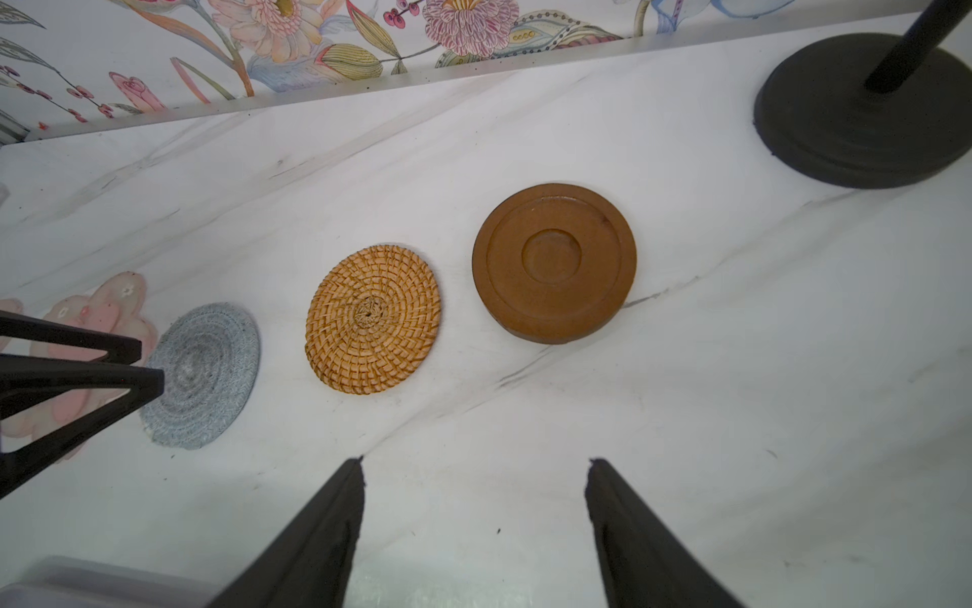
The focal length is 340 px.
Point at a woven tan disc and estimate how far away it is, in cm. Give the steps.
Pixel: (372, 315)
Opposite edges: (366, 394), (379, 245)
Apparent span = √((379 − 366)² + (394 − 245)²) = 150 px
True span ≈ 10.7 cm
Distance = focal length × true span ÷ apparent span = 340 × 10.7 ÷ 150 = 24.3 cm
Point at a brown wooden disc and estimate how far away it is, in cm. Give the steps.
Pixel: (555, 256)
Opposite edges: (482, 299), (628, 226)
Apparent span = √((628 − 482)² + (299 − 226)²) = 163 px
True span ≈ 10.8 cm
Distance = focal length × true span ÷ apparent span = 340 × 10.8 ÷ 163 = 22.5 cm
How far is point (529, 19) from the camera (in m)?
0.322
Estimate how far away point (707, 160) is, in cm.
24.3
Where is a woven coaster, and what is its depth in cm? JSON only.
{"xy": [207, 351], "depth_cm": 27.0}
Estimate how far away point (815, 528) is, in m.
0.162
